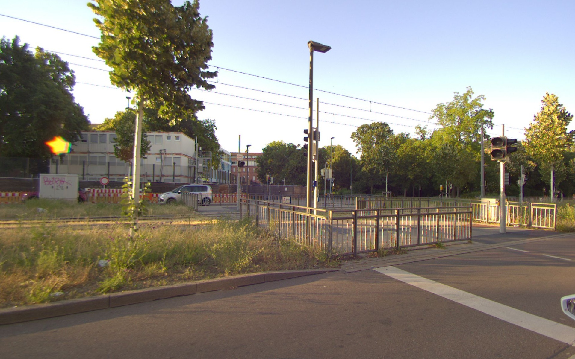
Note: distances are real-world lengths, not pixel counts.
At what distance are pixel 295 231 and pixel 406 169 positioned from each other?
55.3 m

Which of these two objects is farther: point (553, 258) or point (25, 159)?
point (25, 159)

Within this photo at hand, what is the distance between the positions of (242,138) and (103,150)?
30.2m

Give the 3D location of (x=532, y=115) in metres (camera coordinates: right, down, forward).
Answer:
(13.58, -3.59, 16.52)

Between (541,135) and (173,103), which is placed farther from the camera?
(541,135)

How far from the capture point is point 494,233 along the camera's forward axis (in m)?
9.08

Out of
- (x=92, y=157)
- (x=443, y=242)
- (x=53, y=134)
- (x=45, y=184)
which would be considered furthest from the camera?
(x=92, y=157)

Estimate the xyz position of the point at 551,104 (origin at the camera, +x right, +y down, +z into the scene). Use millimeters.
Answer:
(14497, -4107, 16352)

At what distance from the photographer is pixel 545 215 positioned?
506 inches

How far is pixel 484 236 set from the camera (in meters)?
8.52

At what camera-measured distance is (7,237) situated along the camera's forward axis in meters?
6.05

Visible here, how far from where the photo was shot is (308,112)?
676cm

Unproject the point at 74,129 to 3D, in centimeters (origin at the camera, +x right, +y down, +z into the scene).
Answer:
(-2535, -593, 3478)

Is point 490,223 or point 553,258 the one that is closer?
point 553,258

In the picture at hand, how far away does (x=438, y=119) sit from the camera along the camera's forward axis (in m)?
67.4

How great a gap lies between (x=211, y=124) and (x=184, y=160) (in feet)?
81.5

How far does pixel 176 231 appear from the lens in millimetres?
7680

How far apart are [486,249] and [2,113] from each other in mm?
44182

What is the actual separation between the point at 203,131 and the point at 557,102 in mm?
58085

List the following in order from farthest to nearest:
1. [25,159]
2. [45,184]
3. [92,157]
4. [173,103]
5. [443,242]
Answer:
1. [25,159]
2. [92,157]
3. [45,184]
4. [443,242]
5. [173,103]

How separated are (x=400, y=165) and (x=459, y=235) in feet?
176

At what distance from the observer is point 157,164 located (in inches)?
1551

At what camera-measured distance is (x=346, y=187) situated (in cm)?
6991
